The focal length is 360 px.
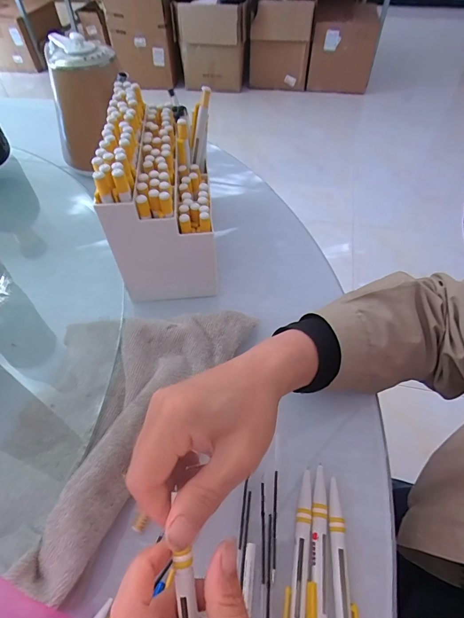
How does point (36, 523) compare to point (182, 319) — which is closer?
point (36, 523)

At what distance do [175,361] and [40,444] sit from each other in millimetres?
132

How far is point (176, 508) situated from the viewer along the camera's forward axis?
0.19 meters

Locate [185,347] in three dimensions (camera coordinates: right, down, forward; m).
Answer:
(-0.045, 0.037, 0.343)

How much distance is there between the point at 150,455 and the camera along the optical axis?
0.641 feet

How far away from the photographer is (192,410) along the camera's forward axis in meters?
0.20

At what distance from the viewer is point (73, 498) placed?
0.24m

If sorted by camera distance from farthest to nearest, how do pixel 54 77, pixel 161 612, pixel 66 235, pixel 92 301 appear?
1. pixel 92 301
2. pixel 66 235
3. pixel 54 77
4. pixel 161 612

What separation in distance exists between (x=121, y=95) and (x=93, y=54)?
164 mm

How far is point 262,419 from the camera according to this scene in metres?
0.22

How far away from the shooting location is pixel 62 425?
1.004 feet

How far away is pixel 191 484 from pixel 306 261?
0.33 m

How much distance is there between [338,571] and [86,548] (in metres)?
0.17

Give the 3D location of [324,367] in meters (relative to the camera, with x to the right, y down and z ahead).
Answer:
(0.075, 0.048, 0.289)

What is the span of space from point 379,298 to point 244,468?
197 millimetres

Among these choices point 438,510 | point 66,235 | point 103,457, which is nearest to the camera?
point 103,457

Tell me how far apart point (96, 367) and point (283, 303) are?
21.0cm

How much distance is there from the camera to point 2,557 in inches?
9.60

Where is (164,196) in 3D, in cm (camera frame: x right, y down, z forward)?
(-5.9, -10.0, 31.4)

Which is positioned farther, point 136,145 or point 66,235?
point 66,235

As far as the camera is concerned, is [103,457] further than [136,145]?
No

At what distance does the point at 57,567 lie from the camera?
22.8cm

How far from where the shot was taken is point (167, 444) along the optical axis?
0.20m
